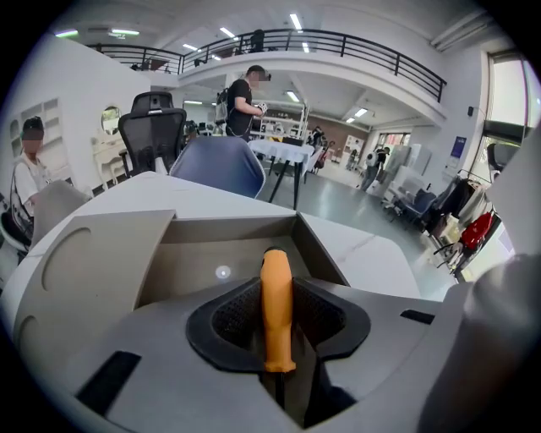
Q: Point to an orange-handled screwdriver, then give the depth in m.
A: 277,309, 0.078 m
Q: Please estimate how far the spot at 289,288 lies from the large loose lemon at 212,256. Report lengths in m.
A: not in view
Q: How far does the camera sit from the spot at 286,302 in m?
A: 0.082
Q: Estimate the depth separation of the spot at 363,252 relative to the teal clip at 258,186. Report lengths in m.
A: teal clip not visible
